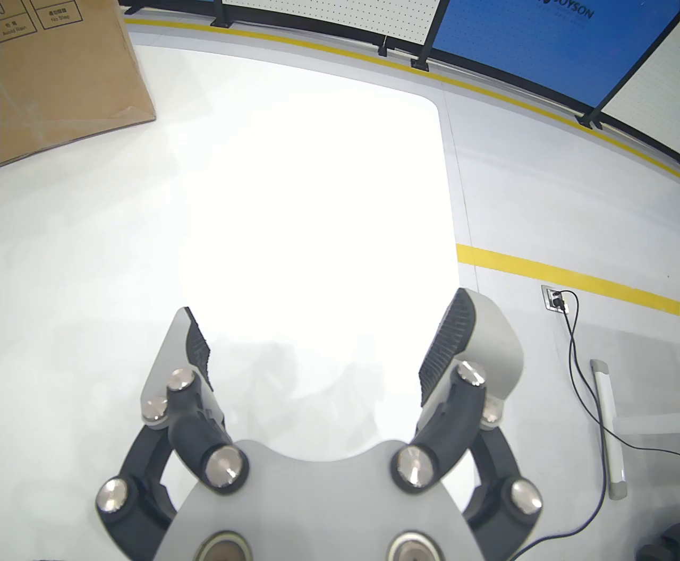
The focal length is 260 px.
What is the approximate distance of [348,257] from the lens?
0.240 m

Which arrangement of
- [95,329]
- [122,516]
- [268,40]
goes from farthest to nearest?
[268,40]
[95,329]
[122,516]

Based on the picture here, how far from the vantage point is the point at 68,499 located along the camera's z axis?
137mm

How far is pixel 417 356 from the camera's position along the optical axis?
8.21 inches

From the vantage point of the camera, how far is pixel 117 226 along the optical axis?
22.1 cm

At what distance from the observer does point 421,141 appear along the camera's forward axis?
334mm

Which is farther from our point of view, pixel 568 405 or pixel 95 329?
pixel 568 405

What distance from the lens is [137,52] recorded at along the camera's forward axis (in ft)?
1.121

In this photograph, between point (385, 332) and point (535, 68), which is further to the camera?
point (535, 68)

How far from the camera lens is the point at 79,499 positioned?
0.138m

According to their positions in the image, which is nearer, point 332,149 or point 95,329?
point 95,329

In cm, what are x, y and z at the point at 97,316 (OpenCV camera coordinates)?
(-17.4, 2.5, 18.6)

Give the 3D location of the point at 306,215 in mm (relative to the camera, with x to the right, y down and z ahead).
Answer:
(-25, -65, 254)

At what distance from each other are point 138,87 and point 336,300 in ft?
0.980

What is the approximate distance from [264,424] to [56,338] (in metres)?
0.162

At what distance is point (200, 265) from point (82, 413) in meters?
0.124

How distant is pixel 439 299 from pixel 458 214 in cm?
113.0

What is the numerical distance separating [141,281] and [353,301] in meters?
0.172

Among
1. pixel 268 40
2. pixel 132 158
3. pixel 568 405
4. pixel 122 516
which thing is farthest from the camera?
pixel 268 40

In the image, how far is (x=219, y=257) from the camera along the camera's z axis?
22.1 cm

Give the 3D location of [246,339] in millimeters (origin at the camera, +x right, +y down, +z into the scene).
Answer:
(-64, 44, 195)

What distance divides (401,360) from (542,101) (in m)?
2.752

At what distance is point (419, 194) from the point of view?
28.8 cm
